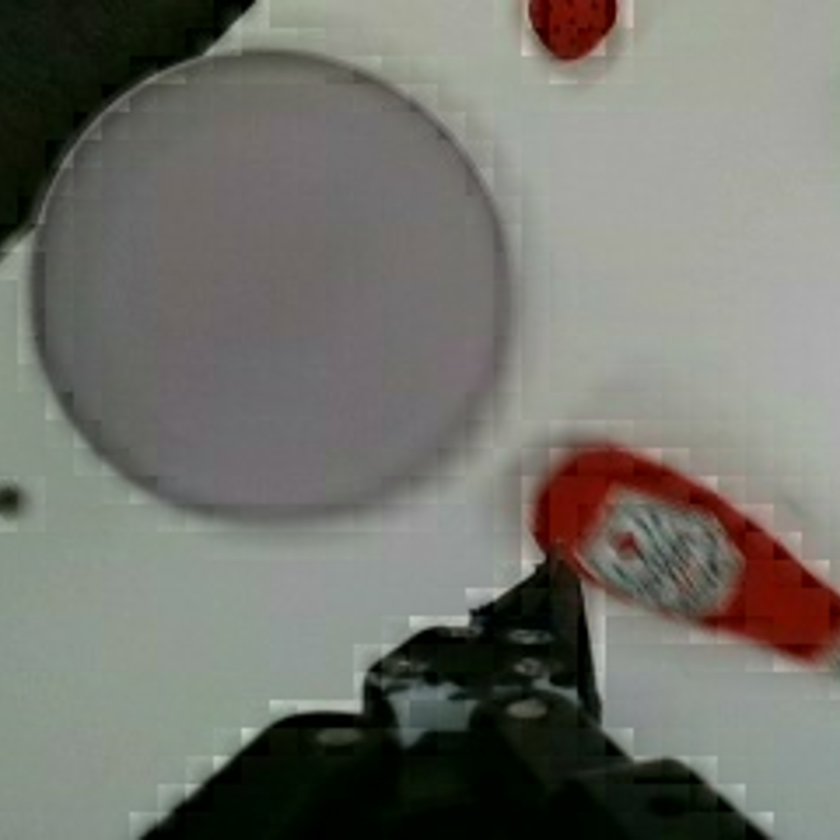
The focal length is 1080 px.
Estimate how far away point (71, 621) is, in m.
0.54
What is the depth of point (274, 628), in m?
0.55
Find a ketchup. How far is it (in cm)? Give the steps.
Position in the image: (694, 561)
Opposite edges: (681, 620), (732, 505)
Apparent span = √((732 - 681)² + (620 - 505)²) = 126 px
Physical span ≈ 6.3 cm
Depth = focal length × physical span / apparent span = 1080 × 6.3 / 126 = 54.0 cm
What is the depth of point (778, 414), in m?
0.56
